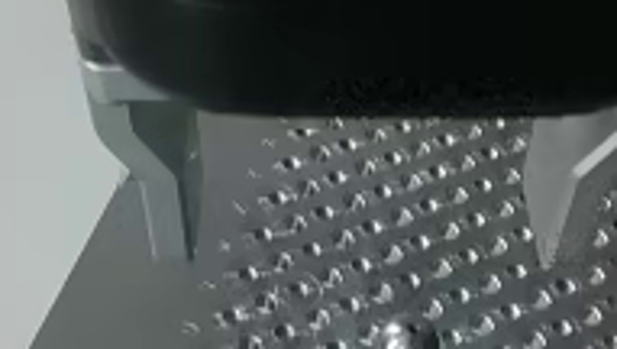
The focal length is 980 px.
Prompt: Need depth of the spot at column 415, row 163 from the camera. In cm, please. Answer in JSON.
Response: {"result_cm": 42.2}

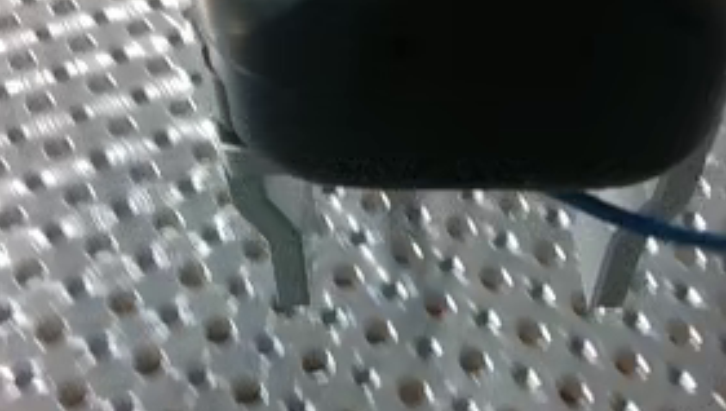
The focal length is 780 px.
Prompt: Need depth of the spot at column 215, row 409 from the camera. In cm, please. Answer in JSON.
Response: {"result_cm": 20.8}

